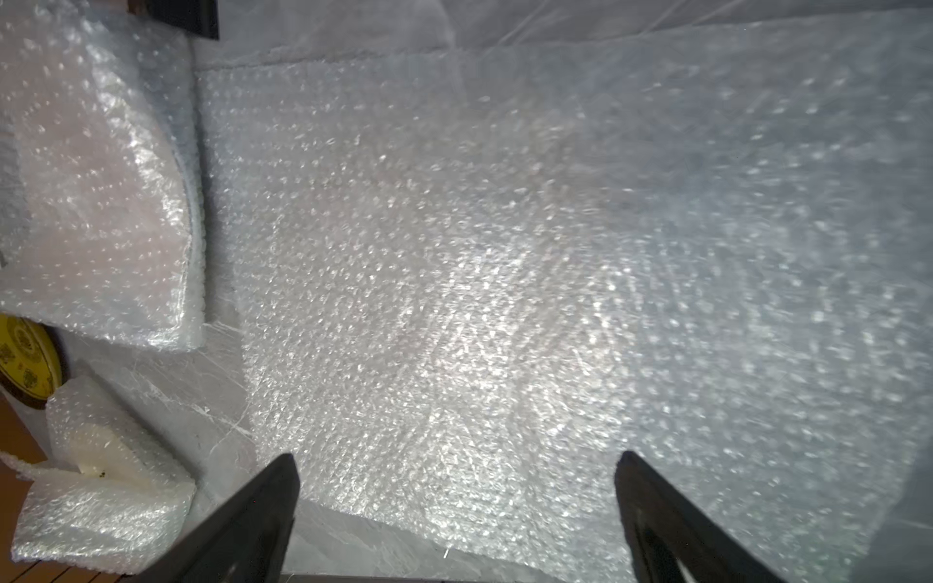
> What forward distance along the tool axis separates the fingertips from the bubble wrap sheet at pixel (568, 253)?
About 10.4 centimetres.
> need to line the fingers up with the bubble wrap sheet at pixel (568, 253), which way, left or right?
Right.
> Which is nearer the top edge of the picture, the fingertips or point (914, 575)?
The fingertips.
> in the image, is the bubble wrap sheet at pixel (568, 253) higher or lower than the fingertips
Higher.
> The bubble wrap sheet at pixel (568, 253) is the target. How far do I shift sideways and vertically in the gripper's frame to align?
Right: 5.9 centimetres and up: 2.3 centimetres.
